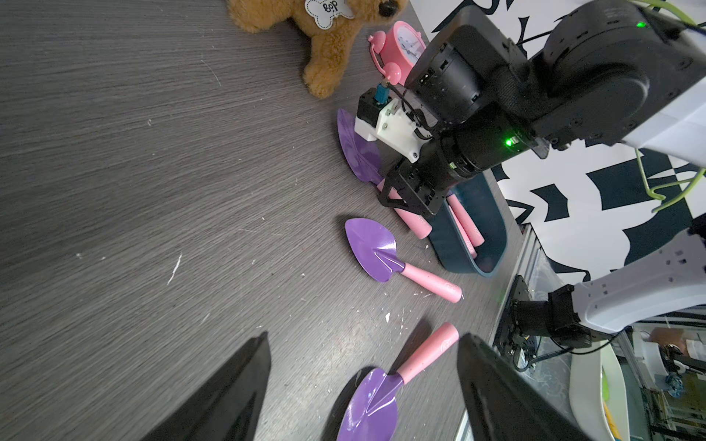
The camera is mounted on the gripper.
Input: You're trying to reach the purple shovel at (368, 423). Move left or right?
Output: Right.
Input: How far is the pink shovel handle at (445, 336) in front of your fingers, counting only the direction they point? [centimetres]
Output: About 16.5 centimetres along the axis.
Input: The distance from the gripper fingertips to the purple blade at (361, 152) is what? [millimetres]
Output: My estimate: 296 millimetres.
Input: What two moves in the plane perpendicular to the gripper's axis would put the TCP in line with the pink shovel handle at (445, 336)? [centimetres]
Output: It's 11.6 centimetres right and 20.3 centimetres down in the gripper's frame.
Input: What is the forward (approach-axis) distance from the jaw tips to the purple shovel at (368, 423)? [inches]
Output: Approximately 3.1 inches.
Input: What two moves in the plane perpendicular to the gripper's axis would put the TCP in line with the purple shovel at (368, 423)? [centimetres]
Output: The sideways and vertical offset from the gripper's axis to the purple shovel at (368, 423) is 1.1 centimetres right and 22.4 centimetres down.
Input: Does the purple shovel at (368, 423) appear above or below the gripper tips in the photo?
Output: The purple shovel at (368, 423) appears below the gripper tips in the photo.
